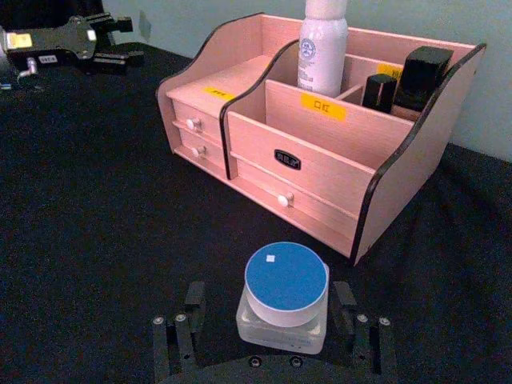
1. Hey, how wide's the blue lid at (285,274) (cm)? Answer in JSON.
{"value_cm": 5.2}
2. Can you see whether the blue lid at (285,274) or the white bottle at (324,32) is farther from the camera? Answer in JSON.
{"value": "white bottle"}
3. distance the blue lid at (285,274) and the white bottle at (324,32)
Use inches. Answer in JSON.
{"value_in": 8.2}
